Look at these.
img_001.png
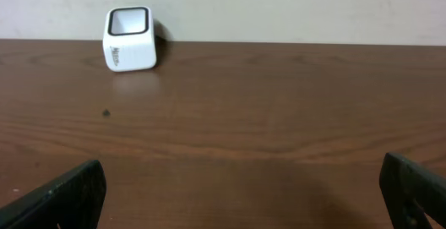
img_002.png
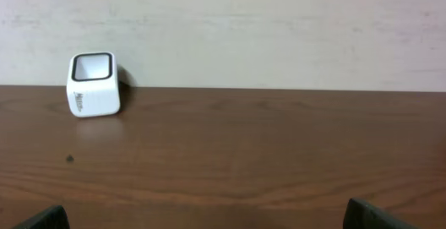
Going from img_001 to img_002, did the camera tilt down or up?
up
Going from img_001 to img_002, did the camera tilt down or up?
up
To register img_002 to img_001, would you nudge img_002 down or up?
up
